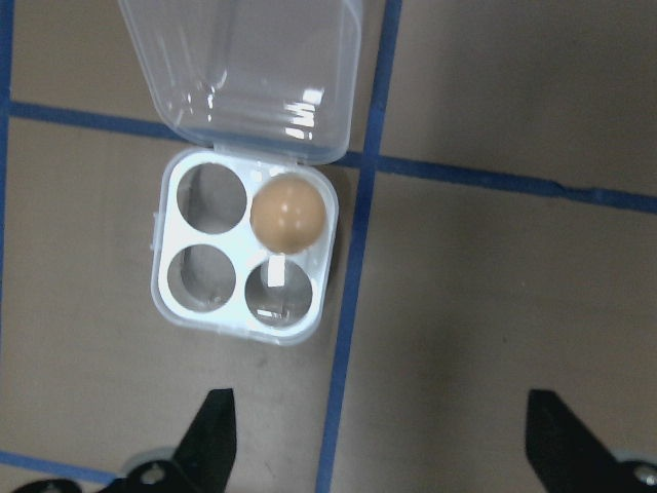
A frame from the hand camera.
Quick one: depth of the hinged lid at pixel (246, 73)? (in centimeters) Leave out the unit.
29.0
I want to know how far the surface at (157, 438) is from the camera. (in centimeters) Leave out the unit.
32.7
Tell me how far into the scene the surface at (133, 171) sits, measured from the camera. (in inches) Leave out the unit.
11.9
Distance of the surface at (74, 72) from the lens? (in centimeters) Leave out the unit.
29.7
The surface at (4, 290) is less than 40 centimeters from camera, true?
yes
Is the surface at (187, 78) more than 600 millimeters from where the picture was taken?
no
